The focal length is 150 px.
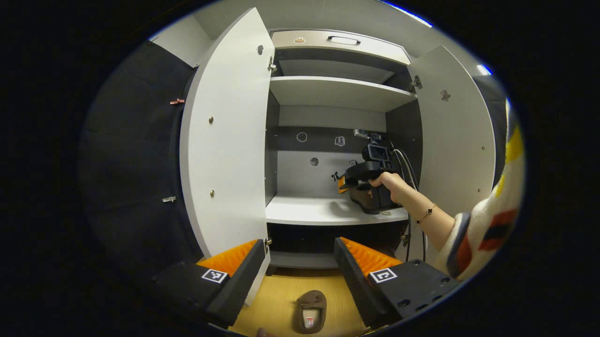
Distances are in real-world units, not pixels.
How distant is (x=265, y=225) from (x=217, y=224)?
0.237 metres

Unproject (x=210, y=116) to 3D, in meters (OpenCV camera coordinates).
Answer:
(-0.109, -0.075, 0.148)

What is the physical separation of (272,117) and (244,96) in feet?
0.866

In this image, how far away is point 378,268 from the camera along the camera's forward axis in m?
0.075

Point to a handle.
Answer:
(343, 40)

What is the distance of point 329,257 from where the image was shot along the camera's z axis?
436 millimetres

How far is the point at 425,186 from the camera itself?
0.316 meters

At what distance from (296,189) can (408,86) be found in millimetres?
663

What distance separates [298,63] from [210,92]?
1.670 feet

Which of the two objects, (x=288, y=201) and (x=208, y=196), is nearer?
(x=208, y=196)

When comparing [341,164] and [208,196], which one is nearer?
[208,196]

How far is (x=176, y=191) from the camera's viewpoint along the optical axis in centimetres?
75.2

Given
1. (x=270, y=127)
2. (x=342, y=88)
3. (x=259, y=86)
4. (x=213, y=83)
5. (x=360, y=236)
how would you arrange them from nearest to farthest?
(x=213, y=83)
(x=259, y=86)
(x=342, y=88)
(x=270, y=127)
(x=360, y=236)

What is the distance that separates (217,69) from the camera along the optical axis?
0.128 m

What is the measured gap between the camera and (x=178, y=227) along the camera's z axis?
72.9 cm

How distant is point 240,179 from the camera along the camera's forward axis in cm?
24.8

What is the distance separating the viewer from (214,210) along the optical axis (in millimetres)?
167

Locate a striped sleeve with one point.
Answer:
(487, 229)

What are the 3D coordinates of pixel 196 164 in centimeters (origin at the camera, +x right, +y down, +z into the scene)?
(-11.2, -0.7, 13.5)

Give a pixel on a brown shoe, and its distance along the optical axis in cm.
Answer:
(363,200), 45.7 cm
